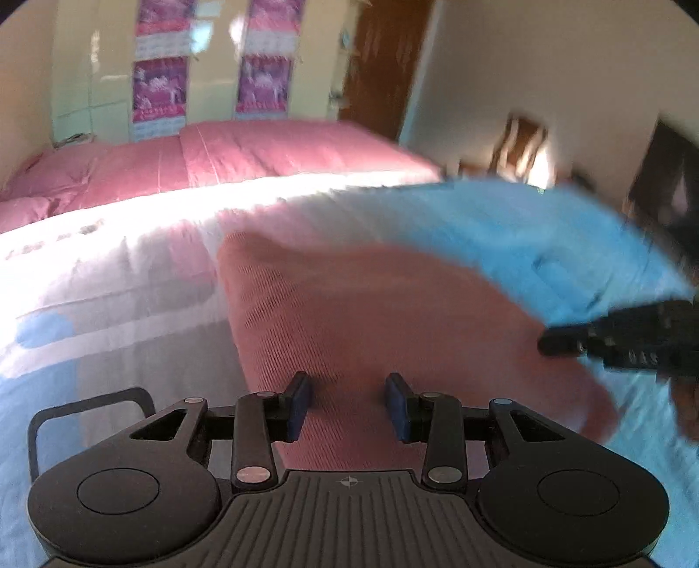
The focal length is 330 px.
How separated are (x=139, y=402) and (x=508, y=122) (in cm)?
307.1

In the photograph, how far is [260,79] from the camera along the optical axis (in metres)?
1.894

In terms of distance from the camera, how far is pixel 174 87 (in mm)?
1581

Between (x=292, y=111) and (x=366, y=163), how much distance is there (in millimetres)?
1484

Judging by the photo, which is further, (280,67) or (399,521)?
(280,67)

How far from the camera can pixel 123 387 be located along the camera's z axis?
0.184 m

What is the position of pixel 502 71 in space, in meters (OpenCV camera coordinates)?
(1.336, -2.065, 2.092)

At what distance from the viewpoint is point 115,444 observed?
0.062 m

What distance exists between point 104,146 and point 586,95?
3211 millimetres

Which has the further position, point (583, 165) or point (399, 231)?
point (583, 165)

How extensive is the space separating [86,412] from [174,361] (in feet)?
0.256

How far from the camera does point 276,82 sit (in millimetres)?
1982

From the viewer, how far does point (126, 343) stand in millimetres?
207

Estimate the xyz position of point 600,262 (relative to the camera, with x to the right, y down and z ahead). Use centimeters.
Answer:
(47.8, -8.7, 48.6)

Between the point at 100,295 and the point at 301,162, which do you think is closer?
the point at 100,295

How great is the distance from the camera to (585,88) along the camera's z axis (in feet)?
5.230

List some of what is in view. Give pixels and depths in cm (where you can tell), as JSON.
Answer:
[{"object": "bed", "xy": [109, 306], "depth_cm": 22.5}, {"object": "cloth", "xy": [371, 323]}]

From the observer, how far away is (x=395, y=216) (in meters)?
0.420
